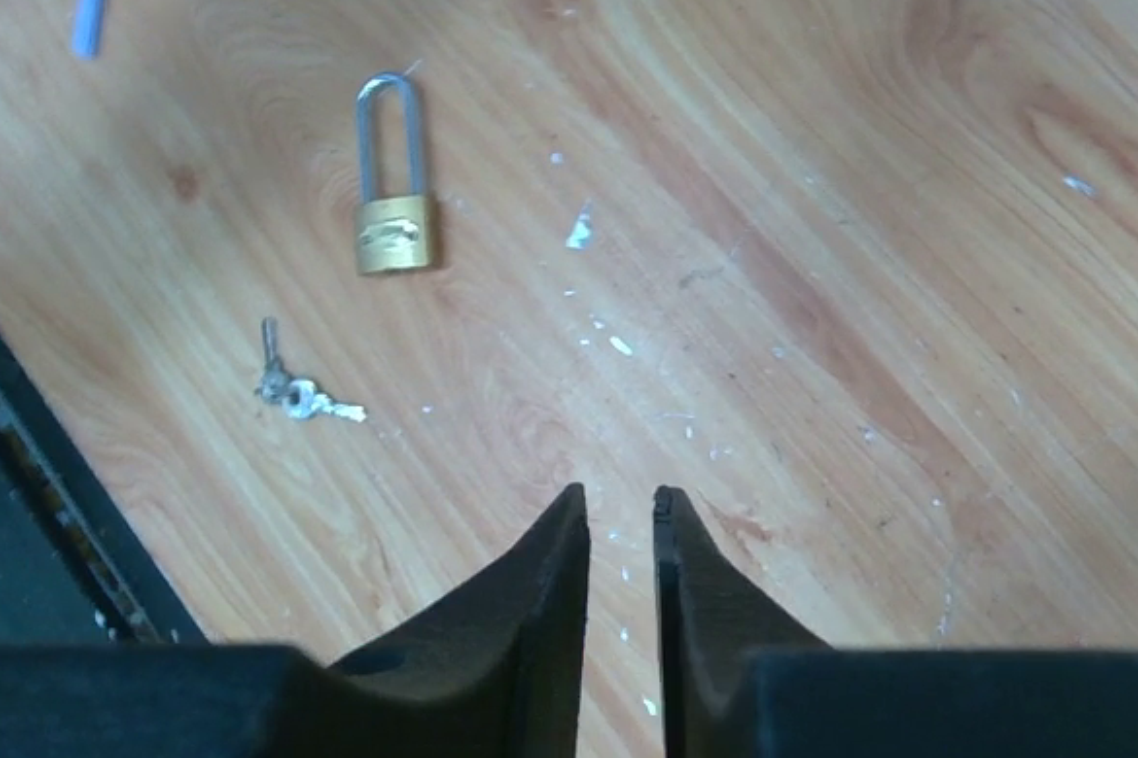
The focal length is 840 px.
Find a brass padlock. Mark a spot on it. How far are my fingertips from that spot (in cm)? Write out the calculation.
Where the fingertips would meet: at (625, 507), depth ≈ 14.9 cm
Brass padlock: at (395, 218), depth ≈ 30.0 cm
Ahead = object depth − fingertip depth = 30.0 − 14.9 = 15.1 cm
Right of the fingertips ≈ -8.9 cm
Down from the fingertips ≈ -8.4 cm
Total distance = √(ahead² + right² + down²) = √(15.1² + (-8.9)² + (-8.4)²) = 19.4 cm
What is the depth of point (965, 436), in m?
0.261
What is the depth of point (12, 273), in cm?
36.4
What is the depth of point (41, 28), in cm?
35.6
